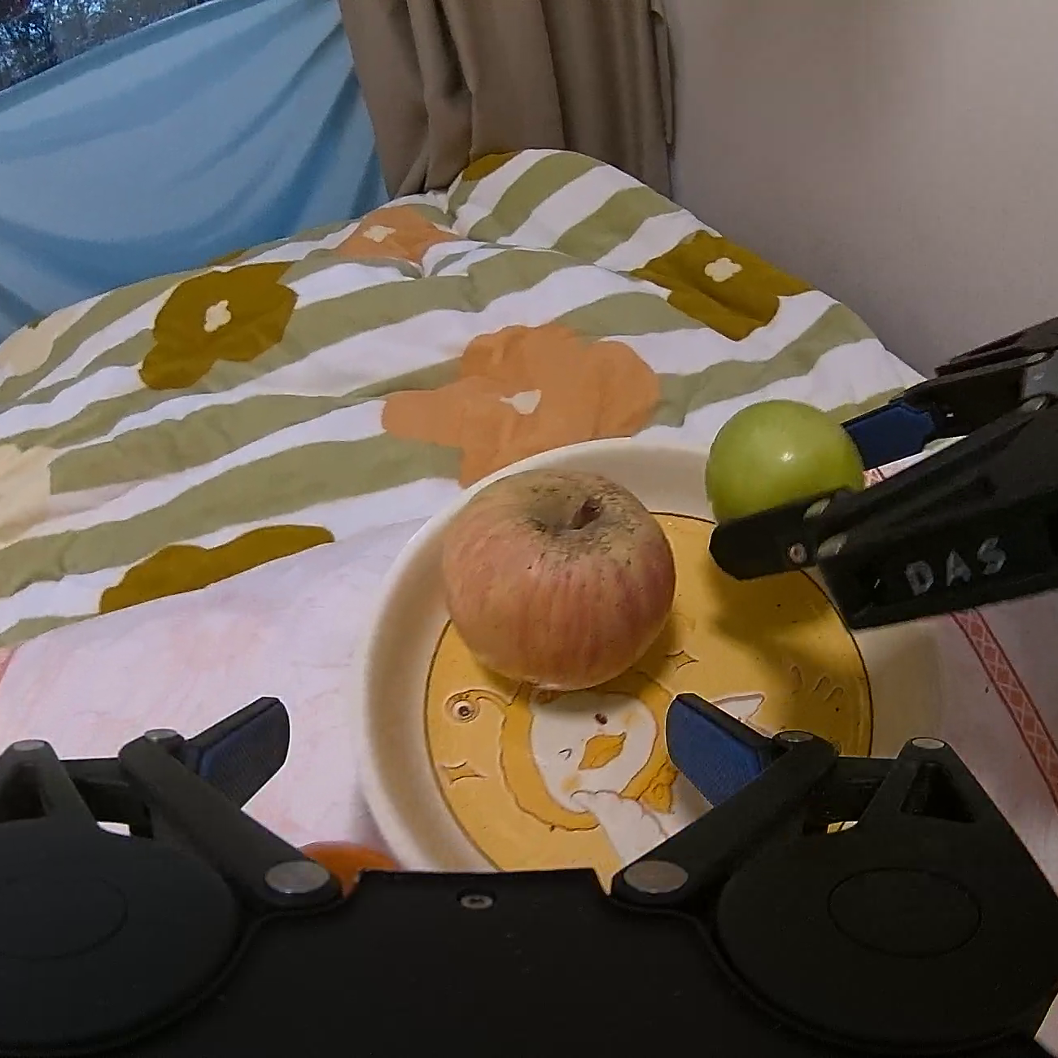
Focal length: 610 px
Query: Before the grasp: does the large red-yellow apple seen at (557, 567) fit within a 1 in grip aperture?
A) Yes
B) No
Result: B
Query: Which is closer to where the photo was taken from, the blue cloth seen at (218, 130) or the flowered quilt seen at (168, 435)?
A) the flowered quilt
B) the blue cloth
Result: A
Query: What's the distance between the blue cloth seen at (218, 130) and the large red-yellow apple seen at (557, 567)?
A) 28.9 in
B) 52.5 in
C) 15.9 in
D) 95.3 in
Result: B
